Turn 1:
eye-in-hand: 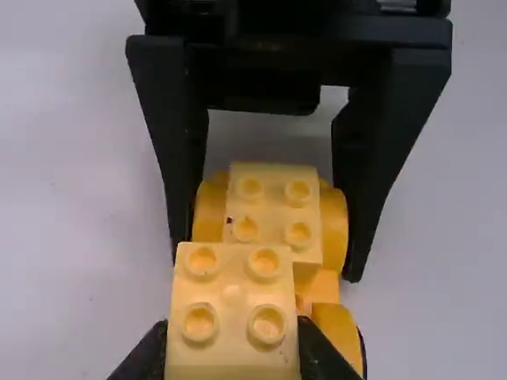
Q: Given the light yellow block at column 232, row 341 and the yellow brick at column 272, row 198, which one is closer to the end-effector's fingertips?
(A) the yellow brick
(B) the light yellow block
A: (B) the light yellow block
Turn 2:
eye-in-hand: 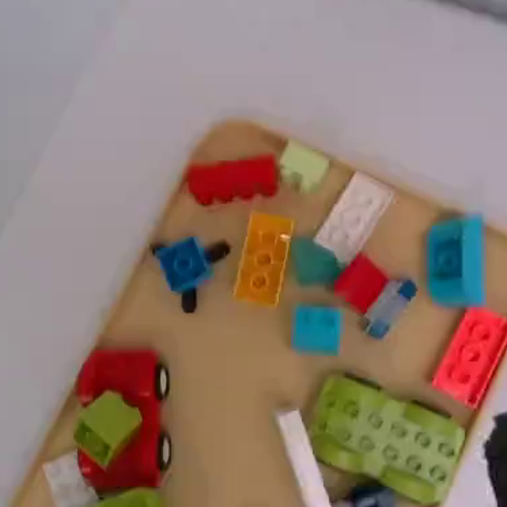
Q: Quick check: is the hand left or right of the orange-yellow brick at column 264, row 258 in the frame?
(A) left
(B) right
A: (A) left
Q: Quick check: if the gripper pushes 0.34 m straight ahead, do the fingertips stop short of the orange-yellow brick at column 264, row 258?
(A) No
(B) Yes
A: (A) No
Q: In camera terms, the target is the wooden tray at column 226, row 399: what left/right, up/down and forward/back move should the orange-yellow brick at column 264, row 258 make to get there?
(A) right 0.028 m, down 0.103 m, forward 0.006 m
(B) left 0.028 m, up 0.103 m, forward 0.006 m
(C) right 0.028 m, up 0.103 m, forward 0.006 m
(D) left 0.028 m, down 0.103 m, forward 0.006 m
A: (D) left 0.028 m, down 0.103 m, forward 0.006 m
